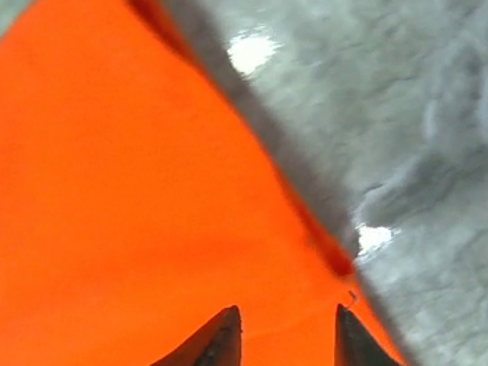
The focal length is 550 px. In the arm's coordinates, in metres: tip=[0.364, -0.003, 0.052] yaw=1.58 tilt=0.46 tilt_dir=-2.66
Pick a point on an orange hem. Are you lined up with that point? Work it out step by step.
Orange hem: at (319, 241)
Going straight down, the gripper lands at: (315, 258)
Error right in the image: about 0.001 m
Error up in the image: about 0.006 m
Image right, in the arm's axes = (cos(yaw), sin(yaw)) = (cos(1.58), sin(1.58)) = (-0.009, 1.000)
Image up, in the arm's axes = (-sin(yaw), cos(yaw)) = (-1.000, -0.009)
Move = error right * image right + error up * image up = 0.001 * (-0.009, 1.000) + 0.006 * (-1.000, -0.009) = (-0.006, 0.001) m
Target = tip + move = (0.364, -0.003) + (-0.006, 0.001) = (0.358, -0.002) m
Length of the move = sqrt((-0.006)^2 + 0.001^2) = 0.006 m
Lined up (within 0.02 m)? 0.006 < 0.02, so yes
